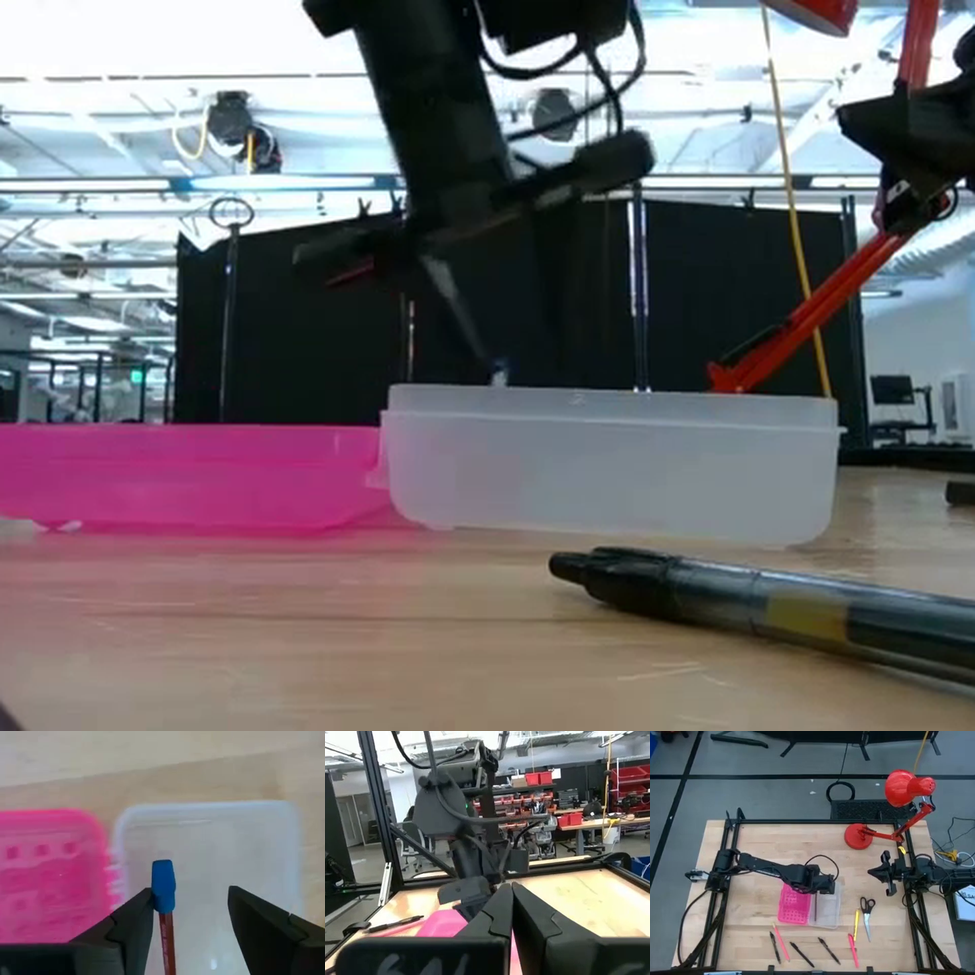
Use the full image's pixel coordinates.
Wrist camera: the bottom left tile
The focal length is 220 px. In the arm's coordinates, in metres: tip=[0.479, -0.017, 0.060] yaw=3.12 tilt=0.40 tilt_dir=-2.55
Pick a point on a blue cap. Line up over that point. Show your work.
Blue cap: pixel (164, 887)
Where the gripper would land: (159, 872)
Offset right in the picture ≈ -0.015 m (measured parallel to the ground, though from here the point appears right of the landing spot)
Offset up in the picture ≈ 0.006 m (measured parallel to the ground, though from here the point appears below the landing spot)
Picture right, in the arm's axes = (cos(yaw), sin(yaw)) = (cos(3.12), sin(3.12)) = (-1.000, 0.022)
Picture up, in the arm's axes = (-sin(yaw), cos(yaw)) = (-0.022, -1.000)
Move = offset right * picture right + offset up * picture up = -0.015 * (-1.000, 0.022) + 0.006 * (-0.022, -1.000) = (0.015, -0.006) m
Target = tip + move = (0.479, -0.017) + (0.015, -0.006) = (0.494, -0.023) m
Distance to move = sqrt(0.015^2 + (-0.006)^2) = 0.016 m
Lined up before the move (within 0.02 m)? 0.016 < 0.02, so yes
